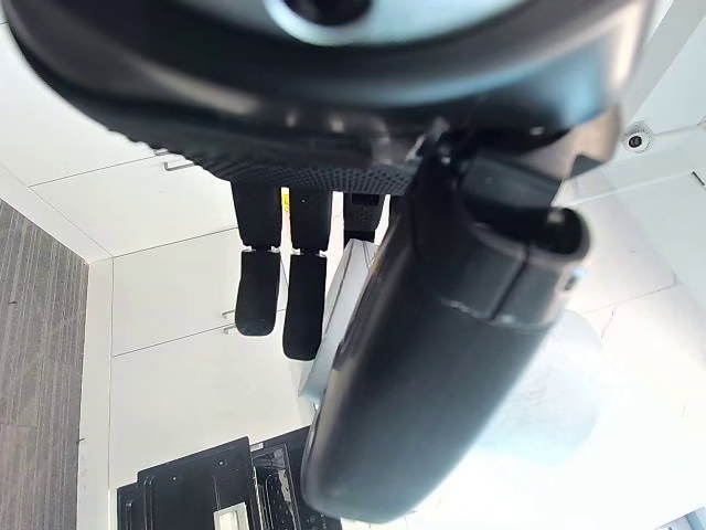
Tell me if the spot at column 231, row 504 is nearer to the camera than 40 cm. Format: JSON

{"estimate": false}

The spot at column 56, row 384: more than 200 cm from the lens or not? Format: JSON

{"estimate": false}

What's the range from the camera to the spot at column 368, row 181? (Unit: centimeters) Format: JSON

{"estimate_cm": 9.1}

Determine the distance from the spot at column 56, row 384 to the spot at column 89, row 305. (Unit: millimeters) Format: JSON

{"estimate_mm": 353}

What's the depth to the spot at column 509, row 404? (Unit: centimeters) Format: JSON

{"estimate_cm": 12.7}

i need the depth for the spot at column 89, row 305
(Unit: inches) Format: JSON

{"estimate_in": 51.4}

